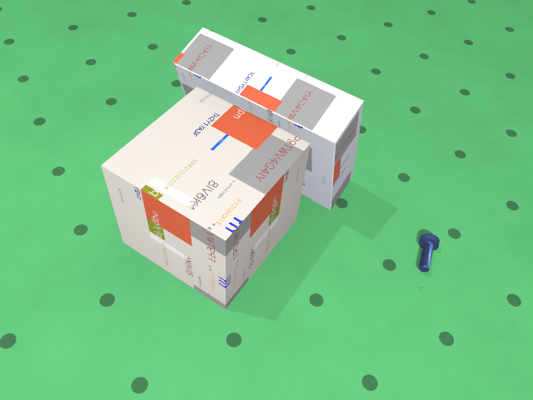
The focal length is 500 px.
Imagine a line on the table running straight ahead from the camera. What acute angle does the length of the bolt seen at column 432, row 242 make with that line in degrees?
16

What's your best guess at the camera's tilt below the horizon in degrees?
52

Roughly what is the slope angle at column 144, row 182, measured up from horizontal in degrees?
0

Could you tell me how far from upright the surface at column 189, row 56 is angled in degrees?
74

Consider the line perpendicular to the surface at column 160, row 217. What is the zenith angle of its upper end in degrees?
90

